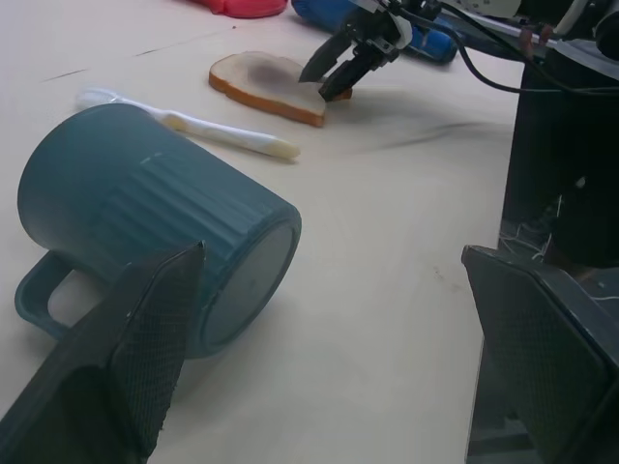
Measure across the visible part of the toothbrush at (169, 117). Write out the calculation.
Physical size ≈ 18.5 cm
Opposite edges: (78, 95), (299, 150)
Apparent size = √((299 - 78)² + (150 - 95)²) = 228 px
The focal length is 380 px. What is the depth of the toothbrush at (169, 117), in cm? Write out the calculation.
Depth = focal length · physical size / apparent size = 380 · 18.5 / 228 = 30.8 cm
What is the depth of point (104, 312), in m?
0.06
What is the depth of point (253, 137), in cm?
29.5
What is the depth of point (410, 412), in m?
0.17
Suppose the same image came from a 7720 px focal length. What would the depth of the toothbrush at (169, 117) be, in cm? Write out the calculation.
Depth = focal length · physical size / apparent size = 7720 · 18.5 / 228 = 626.4 cm
